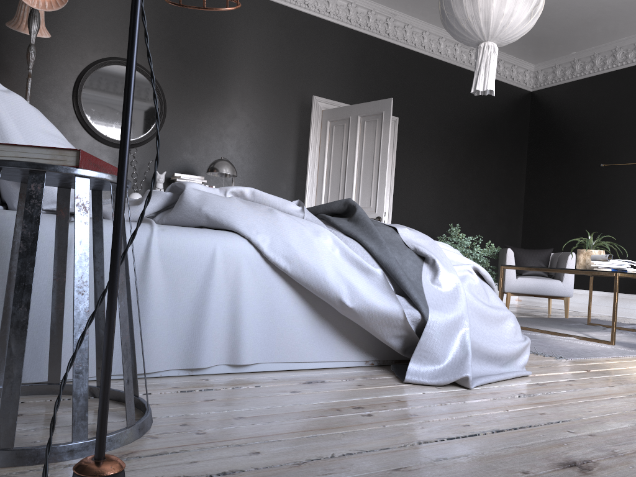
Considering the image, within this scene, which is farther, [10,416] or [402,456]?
[402,456]

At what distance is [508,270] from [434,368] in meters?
4.71

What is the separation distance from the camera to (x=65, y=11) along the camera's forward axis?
5380 millimetres

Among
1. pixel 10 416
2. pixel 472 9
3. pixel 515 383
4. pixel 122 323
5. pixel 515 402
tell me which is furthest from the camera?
pixel 472 9

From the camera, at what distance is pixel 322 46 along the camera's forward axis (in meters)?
6.95

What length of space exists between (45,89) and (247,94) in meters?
2.14

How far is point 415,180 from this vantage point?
783 cm

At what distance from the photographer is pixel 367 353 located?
2.60 metres

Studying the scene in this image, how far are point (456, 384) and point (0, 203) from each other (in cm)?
197

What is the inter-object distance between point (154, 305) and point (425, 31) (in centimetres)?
695

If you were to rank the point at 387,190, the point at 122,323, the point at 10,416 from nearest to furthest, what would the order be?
the point at 10,416
the point at 122,323
the point at 387,190

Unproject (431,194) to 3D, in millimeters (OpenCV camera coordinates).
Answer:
(1648, -797, 8004)

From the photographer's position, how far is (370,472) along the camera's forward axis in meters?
1.30

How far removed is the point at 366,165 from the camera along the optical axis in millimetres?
6459

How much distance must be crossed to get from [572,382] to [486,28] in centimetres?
270

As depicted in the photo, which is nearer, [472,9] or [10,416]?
[10,416]

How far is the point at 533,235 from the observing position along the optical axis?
29.3ft

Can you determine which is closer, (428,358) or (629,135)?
(428,358)

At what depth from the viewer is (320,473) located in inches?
50.0

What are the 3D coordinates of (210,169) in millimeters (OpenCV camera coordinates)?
(-1092, -807, 5579)

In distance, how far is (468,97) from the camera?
8361mm

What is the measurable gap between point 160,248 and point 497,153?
7.65 meters

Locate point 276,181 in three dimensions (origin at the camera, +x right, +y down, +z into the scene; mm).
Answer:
(-507, -820, 6654)
